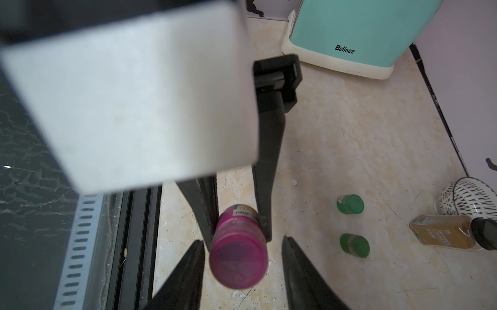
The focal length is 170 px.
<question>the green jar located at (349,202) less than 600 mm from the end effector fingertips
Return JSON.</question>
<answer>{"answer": true}</answer>
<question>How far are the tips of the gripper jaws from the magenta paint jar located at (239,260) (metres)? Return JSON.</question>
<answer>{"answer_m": 0.007}</answer>
